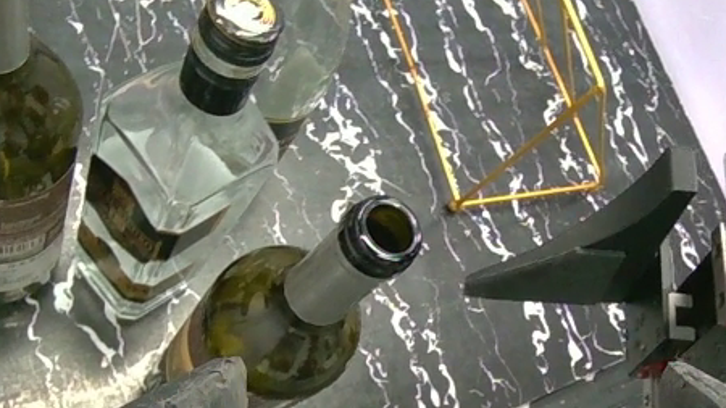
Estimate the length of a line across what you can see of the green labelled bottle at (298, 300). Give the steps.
True size ≈ 6.6 cm
Edge pixels: (239, 258), (357, 343)
Apparent size = √((357 − 239)² + (343 − 258)²) = 145 px
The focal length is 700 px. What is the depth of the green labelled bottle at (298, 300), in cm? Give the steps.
Depth = focal length × true size ÷ apparent size = 700 × 6.6 ÷ 145 = 31.9 cm
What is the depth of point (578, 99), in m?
0.790
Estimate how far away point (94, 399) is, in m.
0.438
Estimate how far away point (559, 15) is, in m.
0.820
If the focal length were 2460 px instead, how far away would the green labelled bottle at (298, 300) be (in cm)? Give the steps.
Depth = focal length × true size ÷ apparent size = 2460 × 6.6 ÷ 145 = 112.0 cm
